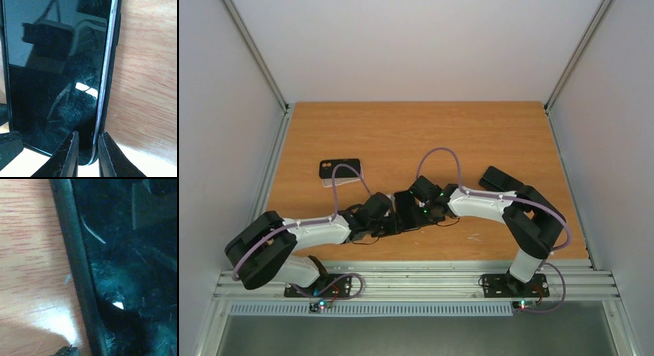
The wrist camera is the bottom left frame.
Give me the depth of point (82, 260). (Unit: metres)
About 0.089 meters
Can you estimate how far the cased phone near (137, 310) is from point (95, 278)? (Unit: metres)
About 0.023 meters
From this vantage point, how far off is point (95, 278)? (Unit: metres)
About 0.091 meters
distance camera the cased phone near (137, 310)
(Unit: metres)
About 0.100 meters
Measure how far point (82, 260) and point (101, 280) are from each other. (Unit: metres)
About 0.010 meters
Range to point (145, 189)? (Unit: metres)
About 0.093 meters
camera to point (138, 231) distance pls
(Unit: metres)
About 0.095 meters
